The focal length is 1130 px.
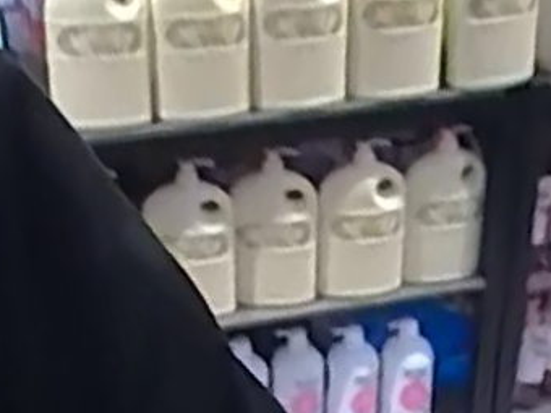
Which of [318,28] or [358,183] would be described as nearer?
[318,28]

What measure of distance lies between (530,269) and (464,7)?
1.993 feet

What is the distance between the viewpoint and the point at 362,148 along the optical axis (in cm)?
212.4

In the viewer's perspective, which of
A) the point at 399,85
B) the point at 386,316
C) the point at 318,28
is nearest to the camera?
the point at 318,28

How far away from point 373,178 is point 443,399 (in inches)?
24.29

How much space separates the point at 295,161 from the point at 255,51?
0.26 m

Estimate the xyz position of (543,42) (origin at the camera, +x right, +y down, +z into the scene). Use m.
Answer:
(0.507, -0.310, 2.190)

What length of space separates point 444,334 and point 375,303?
21.4cm

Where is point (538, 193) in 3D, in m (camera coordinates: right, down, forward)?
(0.501, -0.025, 2.204)

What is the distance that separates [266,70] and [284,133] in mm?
128

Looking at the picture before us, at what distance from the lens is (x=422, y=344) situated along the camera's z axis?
225.1cm

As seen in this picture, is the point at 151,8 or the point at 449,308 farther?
the point at 449,308

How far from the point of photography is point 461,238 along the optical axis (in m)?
2.14

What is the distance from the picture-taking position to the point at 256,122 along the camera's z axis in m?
1.98

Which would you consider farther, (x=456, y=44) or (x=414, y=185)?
(x=414, y=185)

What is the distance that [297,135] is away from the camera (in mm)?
1937

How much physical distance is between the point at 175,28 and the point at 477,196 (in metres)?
0.70

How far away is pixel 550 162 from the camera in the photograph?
7.299 feet

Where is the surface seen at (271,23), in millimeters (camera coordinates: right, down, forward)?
(-7, -297, 1838)

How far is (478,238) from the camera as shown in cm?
222.3

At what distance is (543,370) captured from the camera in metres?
2.40

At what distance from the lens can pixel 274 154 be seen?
6.548ft

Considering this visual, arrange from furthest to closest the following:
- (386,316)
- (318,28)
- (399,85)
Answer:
(386,316) → (399,85) → (318,28)
